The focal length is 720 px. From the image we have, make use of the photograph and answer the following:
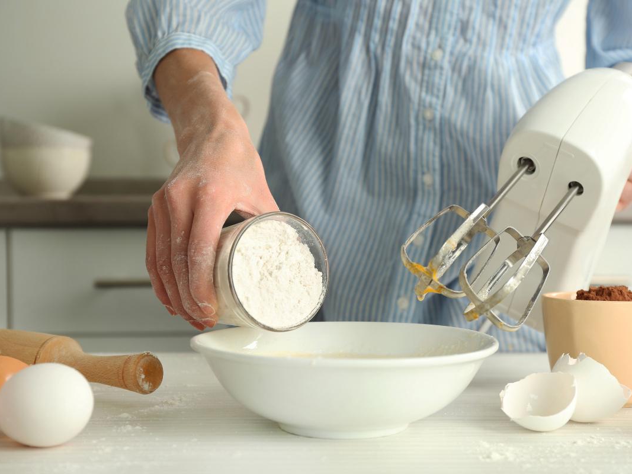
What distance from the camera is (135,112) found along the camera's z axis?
5.99 feet

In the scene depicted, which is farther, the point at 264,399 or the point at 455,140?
the point at 455,140

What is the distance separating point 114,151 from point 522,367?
136 cm

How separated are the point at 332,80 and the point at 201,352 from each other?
58 cm

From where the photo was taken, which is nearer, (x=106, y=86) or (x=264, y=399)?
(x=264, y=399)

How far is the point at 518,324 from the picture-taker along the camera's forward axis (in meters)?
0.52

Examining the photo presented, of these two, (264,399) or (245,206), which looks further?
(245,206)

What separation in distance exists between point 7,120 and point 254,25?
815 millimetres

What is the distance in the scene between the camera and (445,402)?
0.50 metres

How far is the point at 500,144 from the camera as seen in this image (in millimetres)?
927

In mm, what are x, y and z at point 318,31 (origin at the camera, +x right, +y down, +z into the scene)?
(4, -285, 1001)

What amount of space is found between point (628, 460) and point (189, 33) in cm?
61

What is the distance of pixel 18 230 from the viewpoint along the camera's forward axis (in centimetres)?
139

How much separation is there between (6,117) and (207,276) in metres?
1.49

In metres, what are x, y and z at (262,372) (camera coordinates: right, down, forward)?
(-0.03, 0.09, 0.47)

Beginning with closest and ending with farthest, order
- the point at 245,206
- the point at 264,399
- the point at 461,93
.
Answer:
the point at 264,399 → the point at 245,206 → the point at 461,93

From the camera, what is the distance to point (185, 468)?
0.43 metres

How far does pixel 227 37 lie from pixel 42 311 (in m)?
0.78

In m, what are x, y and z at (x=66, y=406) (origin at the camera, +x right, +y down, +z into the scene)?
(-0.16, 0.11, 0.46)

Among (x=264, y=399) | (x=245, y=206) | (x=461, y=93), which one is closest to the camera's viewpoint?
(x=264, y=399)

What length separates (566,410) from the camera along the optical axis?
1.64ft

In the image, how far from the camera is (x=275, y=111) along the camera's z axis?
1031 millimetres

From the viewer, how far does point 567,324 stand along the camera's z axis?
59cm
